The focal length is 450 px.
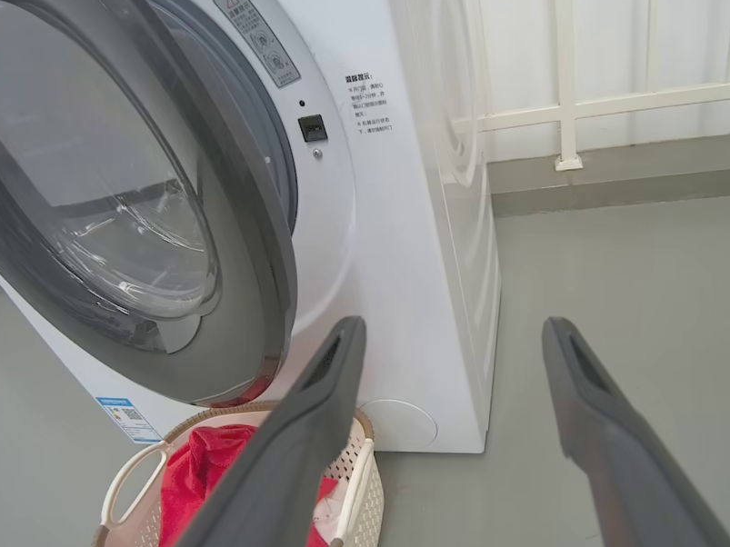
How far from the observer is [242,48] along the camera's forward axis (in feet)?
1.376

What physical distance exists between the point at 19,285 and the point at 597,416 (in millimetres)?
707

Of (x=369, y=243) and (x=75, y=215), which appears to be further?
(x=75, y=215)

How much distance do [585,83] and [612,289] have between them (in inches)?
27.59

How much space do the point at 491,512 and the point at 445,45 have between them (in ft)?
1.945

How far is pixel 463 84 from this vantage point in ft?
2.087

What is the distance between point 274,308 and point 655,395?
601 mm

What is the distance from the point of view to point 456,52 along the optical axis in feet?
1.985

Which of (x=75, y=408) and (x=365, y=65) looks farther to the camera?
(x=75, y=408)

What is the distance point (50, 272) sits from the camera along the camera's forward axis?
58.9 cm

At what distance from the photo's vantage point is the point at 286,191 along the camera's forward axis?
0.476m

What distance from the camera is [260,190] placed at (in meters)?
0.317

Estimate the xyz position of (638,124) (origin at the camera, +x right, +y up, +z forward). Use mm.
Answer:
(829, 460, 1256)

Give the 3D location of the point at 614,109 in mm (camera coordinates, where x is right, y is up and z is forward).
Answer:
(717, 481, 1208)

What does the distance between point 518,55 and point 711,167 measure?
0.619 metres

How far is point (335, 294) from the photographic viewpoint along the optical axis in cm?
51.4

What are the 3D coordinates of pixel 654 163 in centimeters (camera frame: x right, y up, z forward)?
(81.0, 31.7, 115.1)

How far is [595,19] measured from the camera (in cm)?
113.9

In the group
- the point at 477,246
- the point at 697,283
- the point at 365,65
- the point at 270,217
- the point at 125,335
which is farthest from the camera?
the point at 697,283

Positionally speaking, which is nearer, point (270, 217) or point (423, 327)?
point (270, 217)

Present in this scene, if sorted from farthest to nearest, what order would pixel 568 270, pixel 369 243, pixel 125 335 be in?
pixel 568 270
pixel 125 335
pixel 369 243

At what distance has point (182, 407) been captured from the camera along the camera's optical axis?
720mm

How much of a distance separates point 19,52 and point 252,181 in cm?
30.4
